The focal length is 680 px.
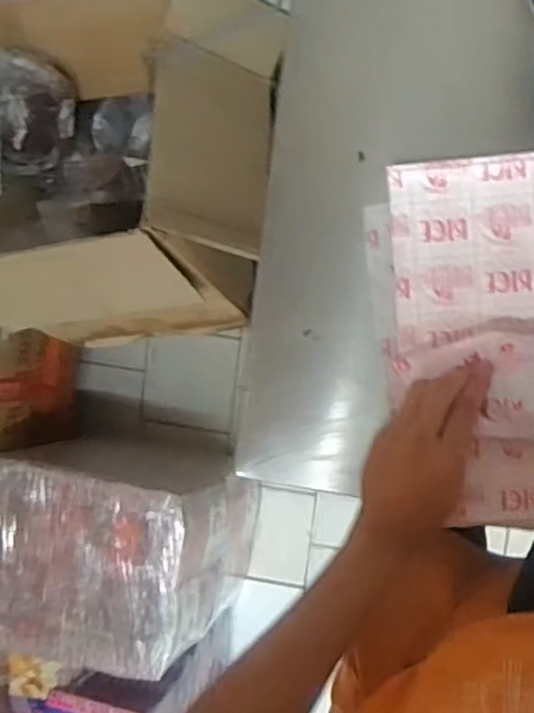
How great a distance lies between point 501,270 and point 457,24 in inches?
15.27

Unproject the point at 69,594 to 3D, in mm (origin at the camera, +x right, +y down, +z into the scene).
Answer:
(-317, 403, 1215)

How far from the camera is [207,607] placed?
4.213ft

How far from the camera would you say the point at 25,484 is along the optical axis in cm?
122.7

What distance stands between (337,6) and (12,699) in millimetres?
1360

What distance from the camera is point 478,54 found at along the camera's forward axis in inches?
29.90

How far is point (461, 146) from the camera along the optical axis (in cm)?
80.3

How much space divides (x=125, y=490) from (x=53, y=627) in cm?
29.6

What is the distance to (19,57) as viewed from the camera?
1.06m

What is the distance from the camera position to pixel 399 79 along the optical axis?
0.78m

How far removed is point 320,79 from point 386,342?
37.3 centimetres

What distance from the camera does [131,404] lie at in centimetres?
156.0

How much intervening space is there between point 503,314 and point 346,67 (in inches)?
15.69

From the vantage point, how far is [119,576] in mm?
1189

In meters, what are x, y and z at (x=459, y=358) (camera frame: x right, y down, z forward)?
(0.149, 0.001, 0.503)

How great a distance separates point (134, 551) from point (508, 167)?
914mm

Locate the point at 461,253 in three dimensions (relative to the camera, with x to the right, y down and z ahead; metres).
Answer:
(0.152, -0.080, 0.510)

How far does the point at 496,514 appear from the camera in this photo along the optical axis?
0.50 meters
